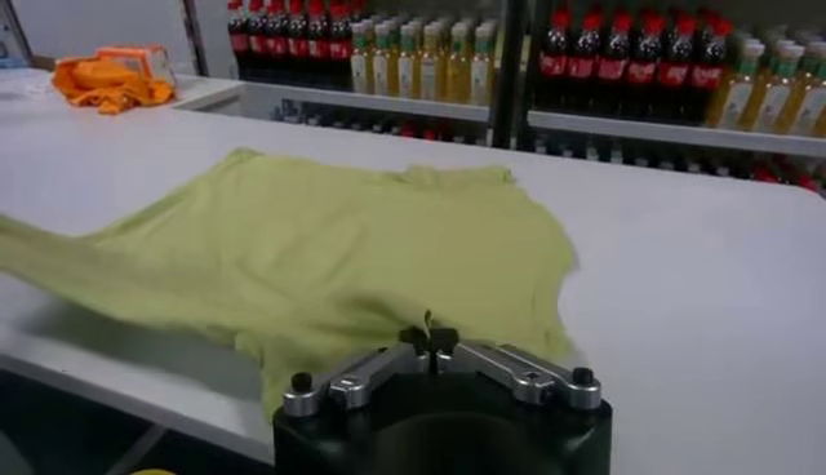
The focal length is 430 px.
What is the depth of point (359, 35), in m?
1.22
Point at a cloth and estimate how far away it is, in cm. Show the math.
Location: (297, 256)
Opposite edges: (97, 310), (559, 225)
Size in pixels = √((559 − 97)² + (310 − 225)²) = 470 px
Physical size ≈ 46.6 cm
Depth = focal length × physical size ÷ size in pixels = 430 × 46.6 ÷ 470 = 42.6 cm
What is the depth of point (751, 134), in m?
1.01
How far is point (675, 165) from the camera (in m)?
1.24
